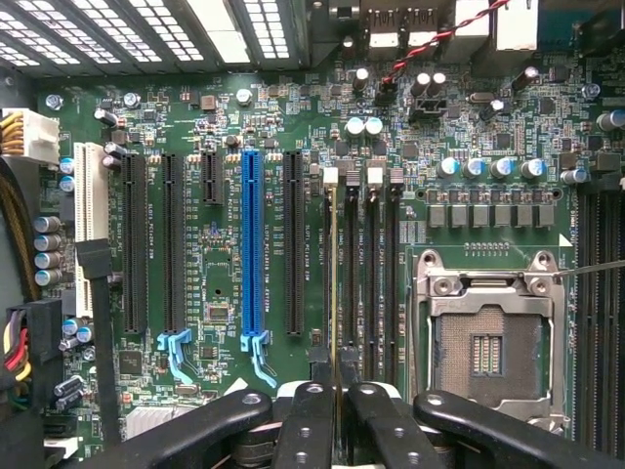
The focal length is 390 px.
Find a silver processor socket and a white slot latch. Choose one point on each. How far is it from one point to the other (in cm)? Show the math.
Silver processor socket: at (488, 337), depth ≈ 19.0 cm
White slot latch: at (330, 176), depth ≈ 17.7 cm
Gap across the image ≈ 11.1 cm
Depth gap = 19.0 - 17.7 = 1.3 cm
Distance = √(gap across the image² + depth gap²) = √(11.1² + 1.3²) = 11.2 cm
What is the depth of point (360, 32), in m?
0.182
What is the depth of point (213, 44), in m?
0.171
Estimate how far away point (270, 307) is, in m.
0.198
